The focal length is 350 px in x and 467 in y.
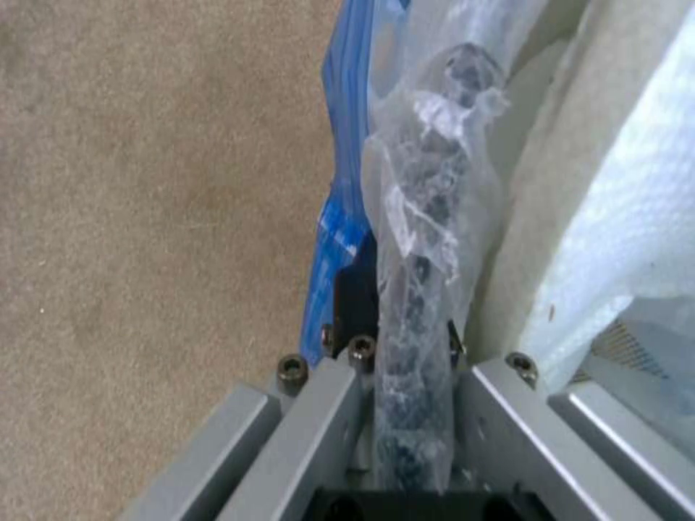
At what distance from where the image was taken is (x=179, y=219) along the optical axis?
38.6 cm

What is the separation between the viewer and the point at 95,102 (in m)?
0.386

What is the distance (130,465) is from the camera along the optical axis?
348 millimetres

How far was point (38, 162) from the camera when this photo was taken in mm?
371

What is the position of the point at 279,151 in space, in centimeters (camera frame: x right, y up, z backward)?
(-7.8, 9.8, -41.2)

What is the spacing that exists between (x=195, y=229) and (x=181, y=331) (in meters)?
0.084

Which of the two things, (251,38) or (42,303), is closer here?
(42,303)

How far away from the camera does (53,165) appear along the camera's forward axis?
372mm

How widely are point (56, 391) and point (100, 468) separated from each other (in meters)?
0.073

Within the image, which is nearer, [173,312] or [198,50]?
[173,312]

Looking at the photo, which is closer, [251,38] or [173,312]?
[173,312]

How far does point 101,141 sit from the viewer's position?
38.2 centimetres

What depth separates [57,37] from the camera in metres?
0.388

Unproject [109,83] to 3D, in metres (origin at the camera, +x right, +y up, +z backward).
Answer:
(-0.266, 0.152, -0.391)

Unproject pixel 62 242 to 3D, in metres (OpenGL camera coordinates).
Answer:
(-0.298, 0.016, -0.365)

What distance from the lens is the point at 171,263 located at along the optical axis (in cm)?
37.9

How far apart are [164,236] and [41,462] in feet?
0.650

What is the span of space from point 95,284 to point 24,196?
0.103 metres

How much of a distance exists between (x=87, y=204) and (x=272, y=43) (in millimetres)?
247

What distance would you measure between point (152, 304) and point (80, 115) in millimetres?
178

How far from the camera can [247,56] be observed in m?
0.419
